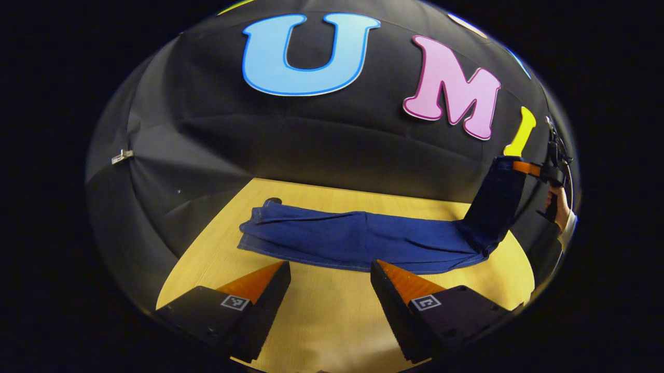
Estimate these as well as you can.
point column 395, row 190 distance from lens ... 58.2 cm
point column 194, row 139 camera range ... 41.2 cm
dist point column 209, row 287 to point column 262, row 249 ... 17.0 cm
